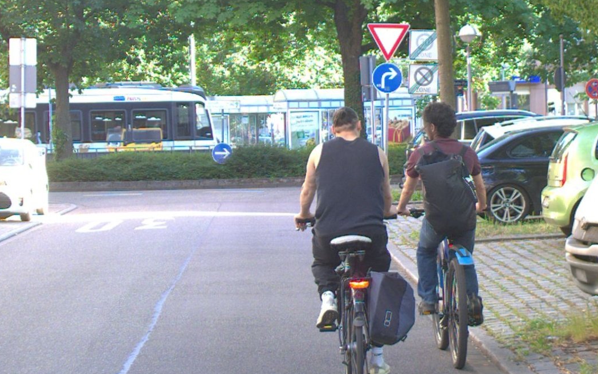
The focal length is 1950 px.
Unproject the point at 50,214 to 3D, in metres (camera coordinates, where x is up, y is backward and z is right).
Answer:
(-0.50, -35.48, -4.52)

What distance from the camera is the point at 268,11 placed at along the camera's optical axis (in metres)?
53.5

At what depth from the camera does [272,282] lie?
20152 mm

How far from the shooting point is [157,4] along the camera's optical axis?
183 ft

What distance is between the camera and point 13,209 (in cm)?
3478

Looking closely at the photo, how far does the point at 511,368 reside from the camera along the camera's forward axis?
1327 centimetres

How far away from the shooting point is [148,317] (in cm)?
1653

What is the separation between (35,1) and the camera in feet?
193

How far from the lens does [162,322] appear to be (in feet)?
52.9

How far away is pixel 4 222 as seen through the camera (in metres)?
34.3
